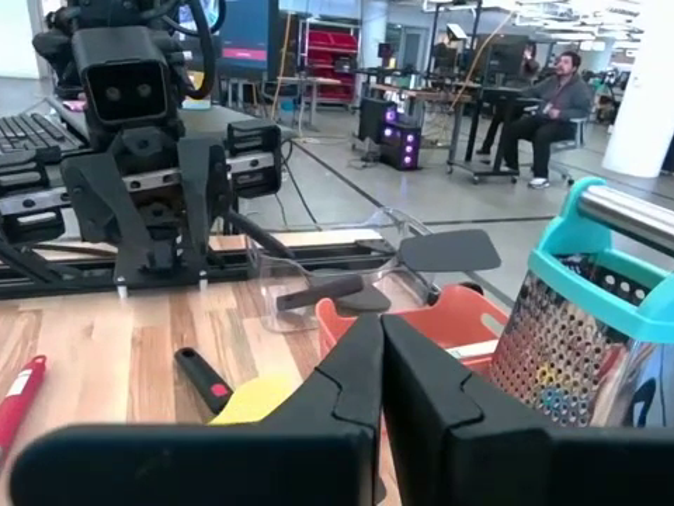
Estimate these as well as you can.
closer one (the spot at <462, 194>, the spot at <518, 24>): The spot at <462, 194>.
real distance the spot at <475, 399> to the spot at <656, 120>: 20.3 feet.
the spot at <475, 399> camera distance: 0.2 feet.
